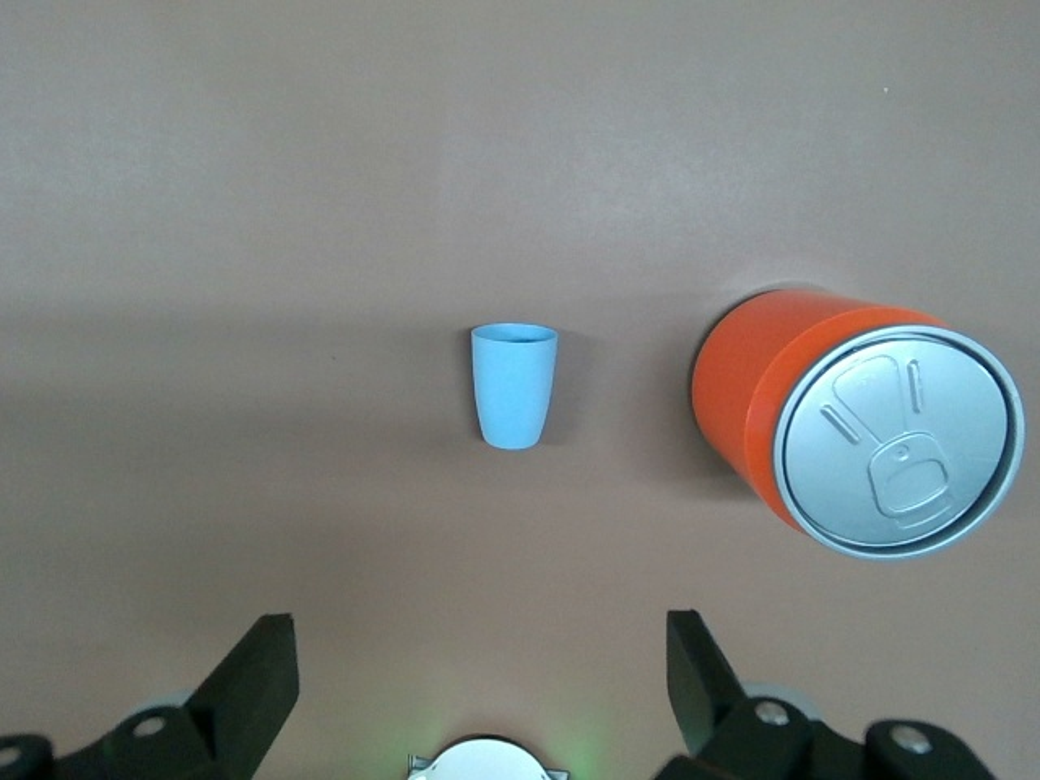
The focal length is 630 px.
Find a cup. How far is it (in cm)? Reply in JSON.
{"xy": [514, 353], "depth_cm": 54.7}
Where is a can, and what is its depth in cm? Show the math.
Pixel: (871, 423)
Edge pixels: (794, 525), (915, 310)
Apparent span = √((915 - 794)² + (525 - 310)²) = 247 px
Physical span ≈ 16.4 cm
Distance = focal length · physical span / apparent span = 630 · 16.4 / 247 = 41.8 cm
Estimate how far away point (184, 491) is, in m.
0.660
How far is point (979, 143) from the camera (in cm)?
55.4
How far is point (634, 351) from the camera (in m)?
0.610
